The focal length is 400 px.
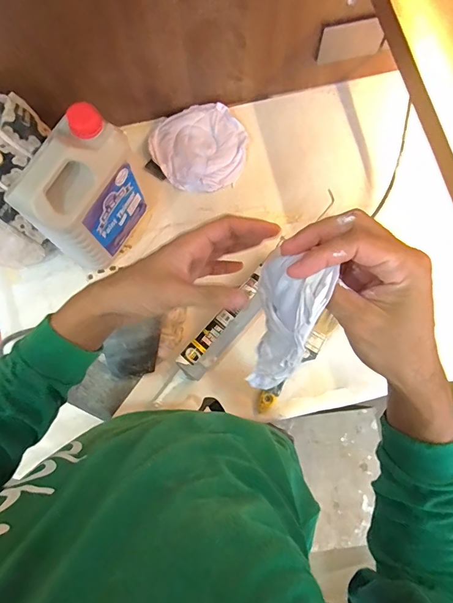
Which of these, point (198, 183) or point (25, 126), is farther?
point (198, 183)

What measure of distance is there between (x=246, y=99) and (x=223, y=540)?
0.747m

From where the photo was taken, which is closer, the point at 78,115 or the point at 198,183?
the point at 78,115

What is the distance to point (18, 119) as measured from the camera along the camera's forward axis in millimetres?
596

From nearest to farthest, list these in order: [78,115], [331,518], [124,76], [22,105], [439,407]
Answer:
[439,407]
[78,115]
[22,105]
[124,76]
[331,518]

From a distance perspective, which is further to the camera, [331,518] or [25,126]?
[331,518]

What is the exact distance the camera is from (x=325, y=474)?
1.079m

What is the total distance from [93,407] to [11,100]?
487 millimetres

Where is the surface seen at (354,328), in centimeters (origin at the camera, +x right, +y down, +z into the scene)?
(8.8, 1.8, 27.4)

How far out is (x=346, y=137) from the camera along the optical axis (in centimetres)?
76.0

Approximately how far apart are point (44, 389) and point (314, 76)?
2.332ft

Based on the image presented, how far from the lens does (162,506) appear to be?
283 mm

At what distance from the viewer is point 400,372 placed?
279 mm

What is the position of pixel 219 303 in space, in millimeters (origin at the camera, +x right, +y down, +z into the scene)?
(-6, 2, 333)

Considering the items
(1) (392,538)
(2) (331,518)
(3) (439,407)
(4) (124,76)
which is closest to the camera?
(3) (439,407)

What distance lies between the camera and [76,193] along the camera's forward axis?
53.8cm

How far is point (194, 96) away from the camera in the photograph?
2.431ft

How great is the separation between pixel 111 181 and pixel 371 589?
565 millimetres

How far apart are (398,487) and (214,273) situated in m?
0.262

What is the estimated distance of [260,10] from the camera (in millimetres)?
603

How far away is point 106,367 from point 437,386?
0.546 meters

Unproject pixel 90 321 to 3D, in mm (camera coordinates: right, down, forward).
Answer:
(-119, 17, 350)

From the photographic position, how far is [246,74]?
71.6cm
